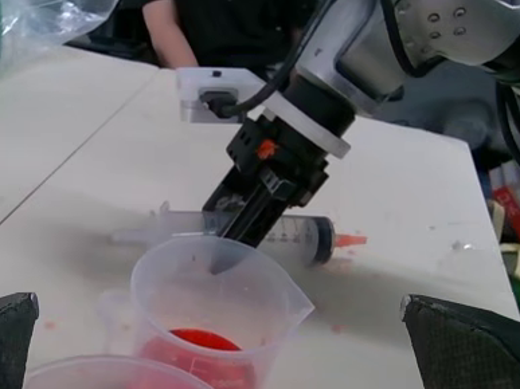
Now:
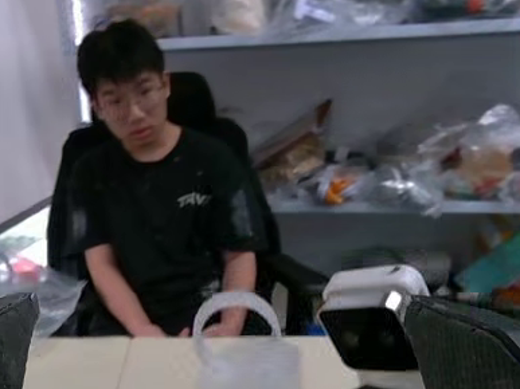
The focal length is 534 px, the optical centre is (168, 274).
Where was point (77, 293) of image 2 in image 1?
out of view
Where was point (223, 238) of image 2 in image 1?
[301, 11]
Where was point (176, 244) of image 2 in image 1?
[246, 10]
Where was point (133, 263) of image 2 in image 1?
[195, 23]
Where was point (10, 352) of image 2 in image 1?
on the gripper
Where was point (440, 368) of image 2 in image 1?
on the gripper
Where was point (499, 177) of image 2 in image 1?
out of view
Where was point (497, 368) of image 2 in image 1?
on the gripper
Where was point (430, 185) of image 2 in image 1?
out of view
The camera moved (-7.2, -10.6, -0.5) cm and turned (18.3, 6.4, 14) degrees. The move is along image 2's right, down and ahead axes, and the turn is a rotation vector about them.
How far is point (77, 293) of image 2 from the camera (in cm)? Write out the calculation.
In image 1: out of view, so can't triangulate
Estimated depth ≈ 67.1 cm
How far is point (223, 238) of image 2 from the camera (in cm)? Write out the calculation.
In image 1: (301, 11)
Lens distortion: small
With the camera's turn undone = (301, 11) rotated by (-18.3, -6.4, -14) degrees = (189, 187)
Disparity in y = 187 - 238 = -51 px
Pixels from centre = 187 - 274 = -87 px
Depth = (focal length × move down - pixels from centre × move ahead) / disparity = (534 × (-10.6) - (-87) × (-0.5)) / (-51) = (-5660.4 - 43.5) / (-51) = -5703.9 / (-51) = 111.8 cm
